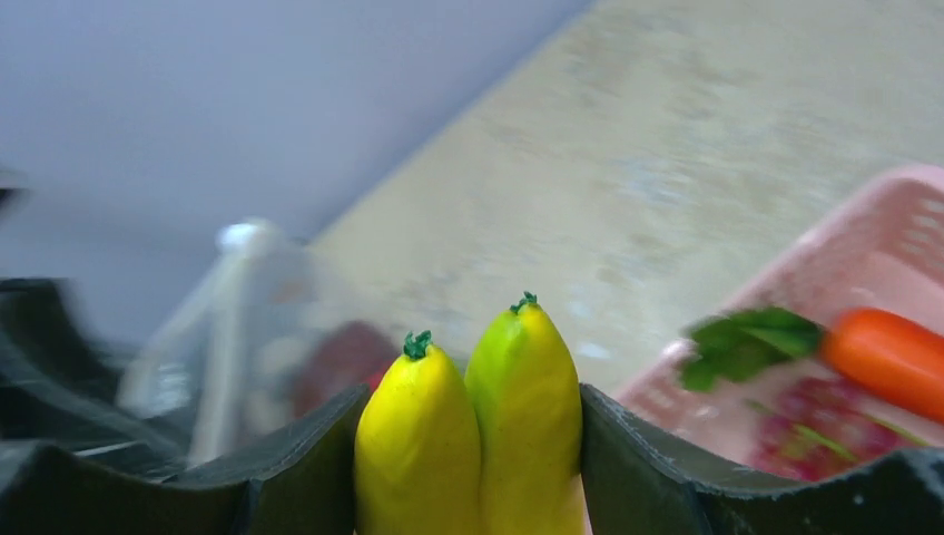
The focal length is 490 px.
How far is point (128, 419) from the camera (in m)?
0.23
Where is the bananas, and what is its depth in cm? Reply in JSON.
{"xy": [485, 424], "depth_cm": 10.9}
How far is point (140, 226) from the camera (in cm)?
55.4
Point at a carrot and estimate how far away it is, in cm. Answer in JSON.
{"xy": [891, 357], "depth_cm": 24.3}
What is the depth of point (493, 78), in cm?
56.4
